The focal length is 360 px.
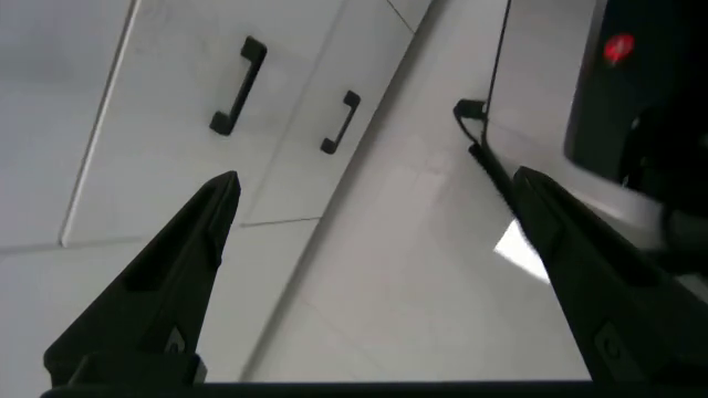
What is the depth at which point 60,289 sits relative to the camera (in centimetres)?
34.4

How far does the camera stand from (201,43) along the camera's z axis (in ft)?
1.046

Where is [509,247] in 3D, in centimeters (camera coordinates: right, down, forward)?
(27.4, 7.3, 63.2)

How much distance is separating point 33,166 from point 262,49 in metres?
0.215

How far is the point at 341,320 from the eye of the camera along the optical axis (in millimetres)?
783

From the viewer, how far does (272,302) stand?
0.653m

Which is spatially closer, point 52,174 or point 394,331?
point 52,174

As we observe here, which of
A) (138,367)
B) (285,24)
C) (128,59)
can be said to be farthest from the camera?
(285,24)

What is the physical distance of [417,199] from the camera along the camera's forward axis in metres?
0.709

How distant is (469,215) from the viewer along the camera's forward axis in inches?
26.19

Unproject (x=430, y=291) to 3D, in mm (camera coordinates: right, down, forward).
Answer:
(150, 165, 696)

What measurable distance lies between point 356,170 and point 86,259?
0.396 meters

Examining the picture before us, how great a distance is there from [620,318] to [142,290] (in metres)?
0.105

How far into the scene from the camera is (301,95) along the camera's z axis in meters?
0.440

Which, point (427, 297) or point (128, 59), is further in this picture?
point (427, 297)

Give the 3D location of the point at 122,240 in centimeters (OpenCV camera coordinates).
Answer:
(-23.3, 3.5, 36.5)

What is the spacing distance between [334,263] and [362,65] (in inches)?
17.22

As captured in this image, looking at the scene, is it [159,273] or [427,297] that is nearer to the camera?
[159,273]

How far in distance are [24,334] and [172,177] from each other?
0.655ft

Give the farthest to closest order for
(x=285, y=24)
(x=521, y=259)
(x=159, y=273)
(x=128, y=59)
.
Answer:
(x=521, y=259)
(x=285, y=24)
(x=128, y=59)
(x=159, y=273)

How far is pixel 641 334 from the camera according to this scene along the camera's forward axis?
73 millimetres

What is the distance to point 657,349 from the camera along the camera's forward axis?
6.9 cm

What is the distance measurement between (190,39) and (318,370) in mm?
724
